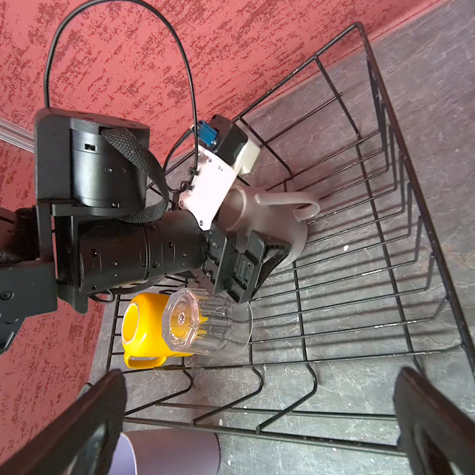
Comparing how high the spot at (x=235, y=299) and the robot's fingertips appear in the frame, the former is higher.
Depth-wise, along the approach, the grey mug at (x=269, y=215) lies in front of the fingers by 0.21 m.
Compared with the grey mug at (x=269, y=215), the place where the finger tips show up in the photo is lower.
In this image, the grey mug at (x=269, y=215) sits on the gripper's right.
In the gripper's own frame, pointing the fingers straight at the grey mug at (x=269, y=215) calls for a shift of 0.01 m right and 0.03 m down.
